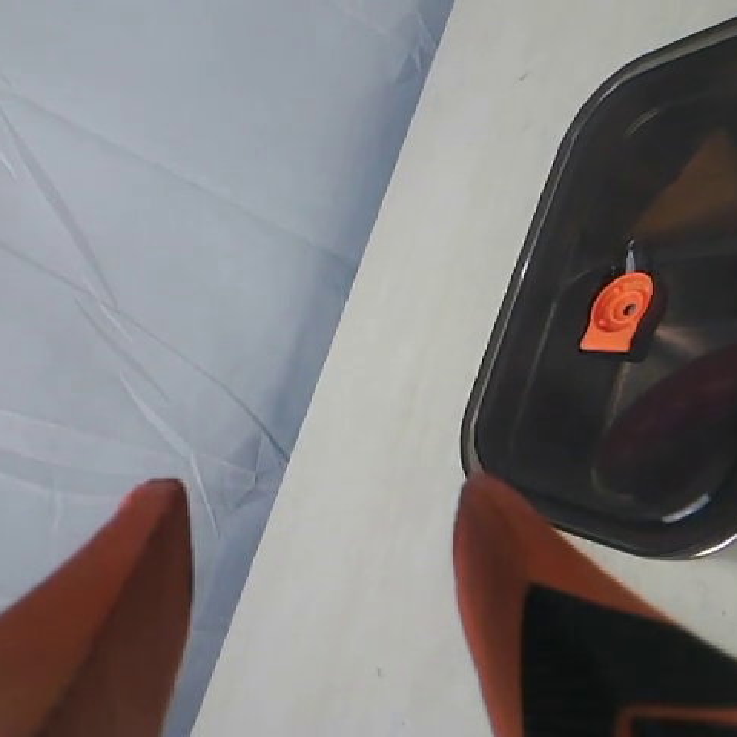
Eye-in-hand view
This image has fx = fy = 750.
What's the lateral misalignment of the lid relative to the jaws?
0.148 meters to the right
